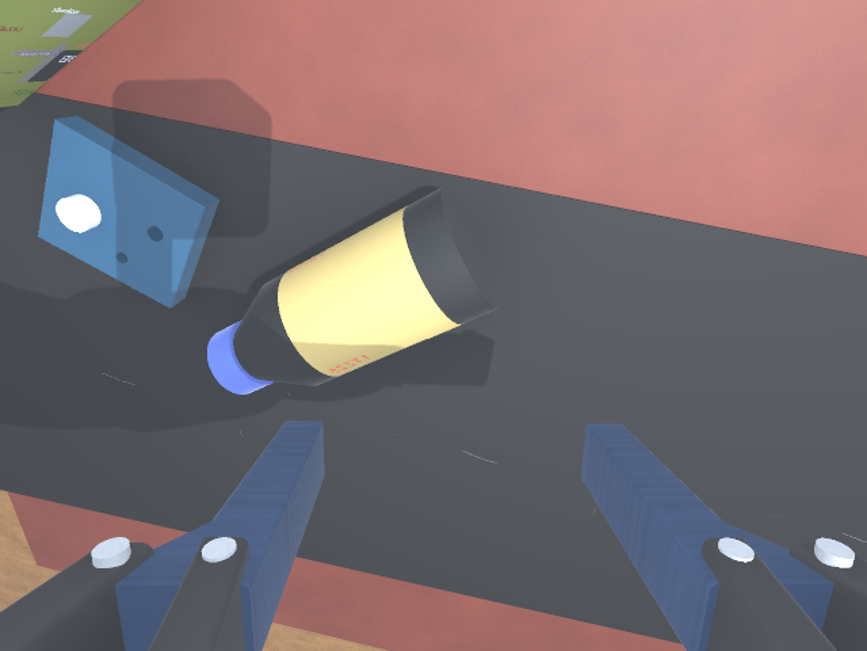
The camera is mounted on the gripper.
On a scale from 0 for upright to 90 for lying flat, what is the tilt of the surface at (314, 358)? 78°
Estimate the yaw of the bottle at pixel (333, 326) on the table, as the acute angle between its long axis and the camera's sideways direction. 30°
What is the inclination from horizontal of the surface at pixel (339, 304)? 23°
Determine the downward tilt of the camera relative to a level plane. 60°
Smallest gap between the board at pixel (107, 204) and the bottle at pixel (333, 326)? 3 centimeters
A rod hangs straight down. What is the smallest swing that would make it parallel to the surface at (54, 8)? 0°
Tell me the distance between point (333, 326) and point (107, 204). 11 centimeters
